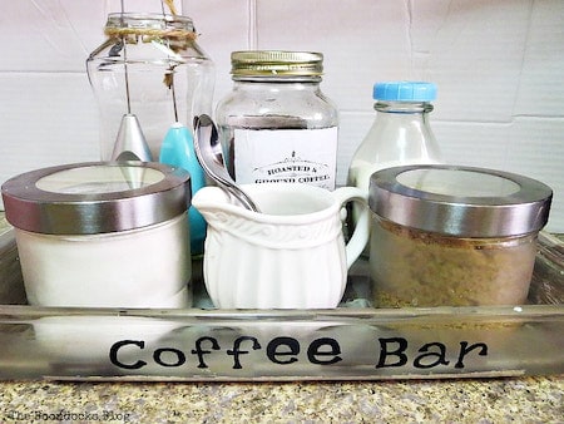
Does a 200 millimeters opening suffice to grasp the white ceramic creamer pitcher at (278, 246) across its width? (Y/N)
Y
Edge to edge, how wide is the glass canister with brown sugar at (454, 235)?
Approximately 101 millimeters
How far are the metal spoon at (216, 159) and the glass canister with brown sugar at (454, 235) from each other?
Approximately 159 millimeters
